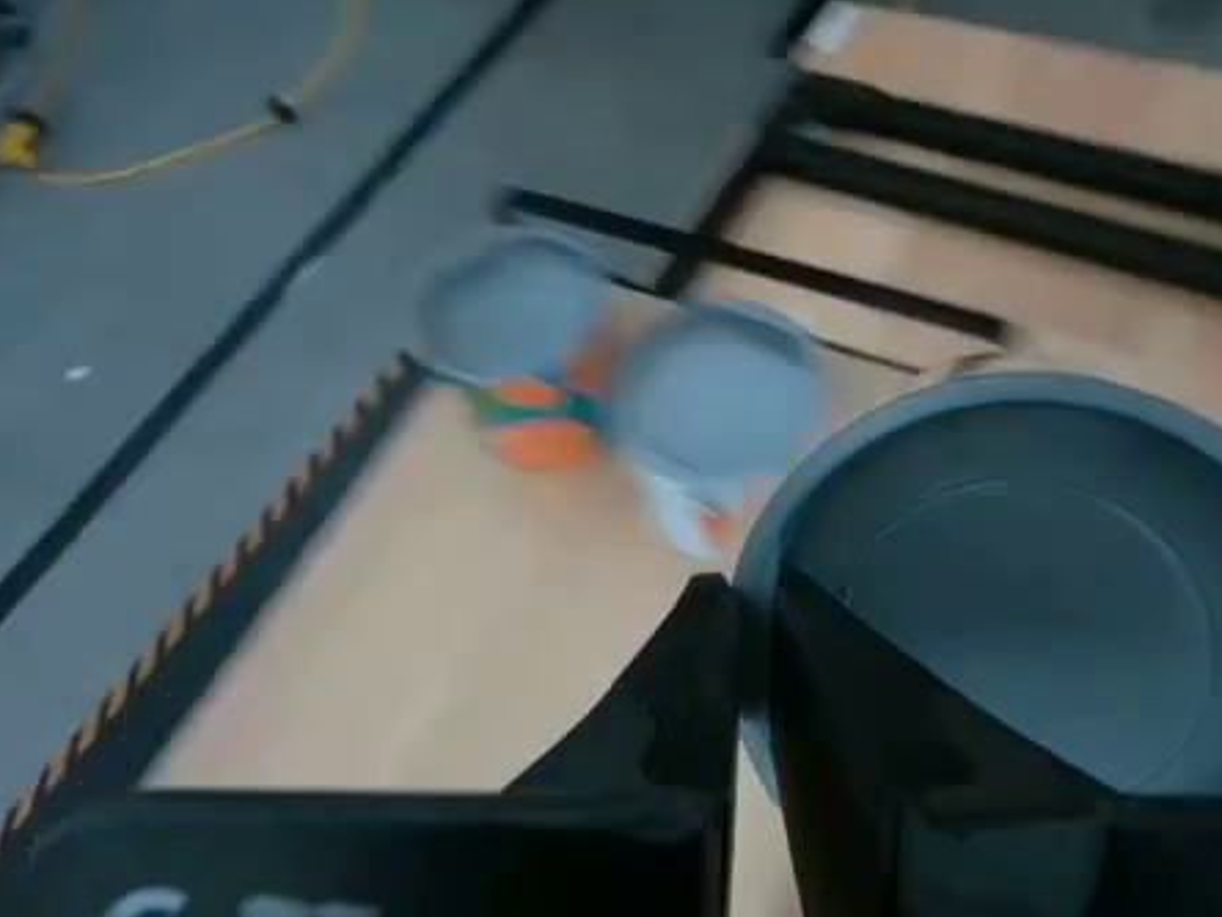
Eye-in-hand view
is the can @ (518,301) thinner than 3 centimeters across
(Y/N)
N
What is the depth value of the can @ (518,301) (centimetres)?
The depth is 30.1 centimeters.
